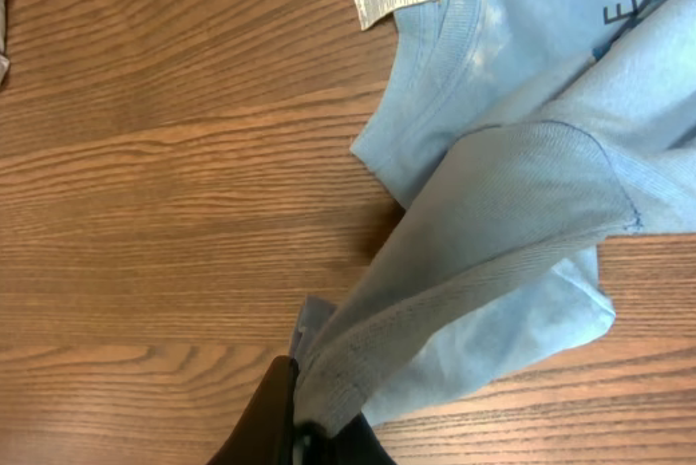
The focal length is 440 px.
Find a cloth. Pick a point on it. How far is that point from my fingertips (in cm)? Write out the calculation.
Where the fingertips would meet: pixel (302, 380), depth: about 9.5 cm
Cloth: pixel (589, 166), depth: about 21.2 cm
Ahead = object depth - fingertip depth = 21.2 - 9.5 = 11.7 cm
Right of the fingertips: about 14.0 cm
Down from the fingertips: about -6.3 cm
Straight-line distance = sqrt(ahead^2 + right^2 + down^2) = sqrt(11.7^2 + 14.0^2 + (-6.3)^2) = 19.3 cm
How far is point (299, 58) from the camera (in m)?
0.267
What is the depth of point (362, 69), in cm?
25.7
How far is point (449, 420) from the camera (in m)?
0.278
